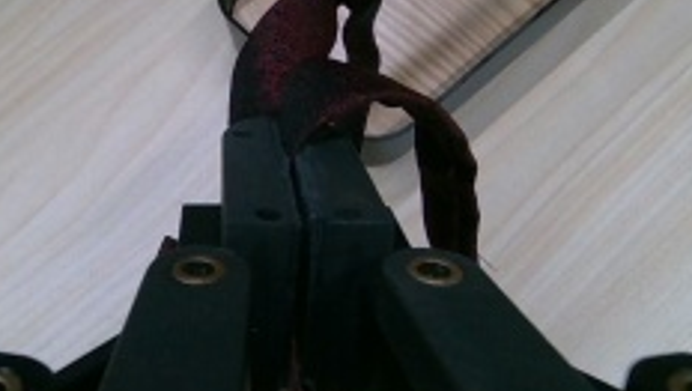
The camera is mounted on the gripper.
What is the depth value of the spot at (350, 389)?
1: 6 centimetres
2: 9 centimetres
2: 9 centimetres

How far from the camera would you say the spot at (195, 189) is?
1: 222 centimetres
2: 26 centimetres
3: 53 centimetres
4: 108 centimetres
2: 26 centimetres

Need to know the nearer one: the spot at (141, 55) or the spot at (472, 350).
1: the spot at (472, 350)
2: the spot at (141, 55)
1: the spot at (472, 350)

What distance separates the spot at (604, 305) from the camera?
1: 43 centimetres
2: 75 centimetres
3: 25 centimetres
3: 25 centimetres

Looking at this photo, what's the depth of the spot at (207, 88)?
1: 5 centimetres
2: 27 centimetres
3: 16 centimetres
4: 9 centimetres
2: 27 centimetres

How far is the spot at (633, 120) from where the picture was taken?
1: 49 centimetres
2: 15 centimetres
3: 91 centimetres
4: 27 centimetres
4: 27 centimetres

